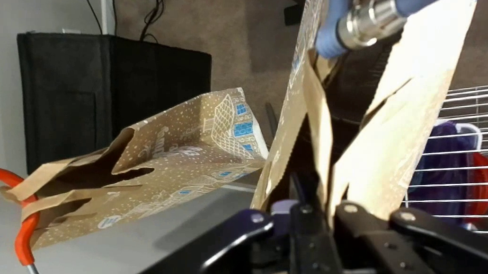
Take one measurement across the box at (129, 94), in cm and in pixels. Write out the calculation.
True span ≈ 86.2 cm
Edges: (23, 103), (210, 88)
Apparent span = √((210 - 23)² + (103 - 88)²) = 188 px
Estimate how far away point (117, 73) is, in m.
1.292
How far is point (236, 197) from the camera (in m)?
1.758
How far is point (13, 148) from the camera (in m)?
1.652
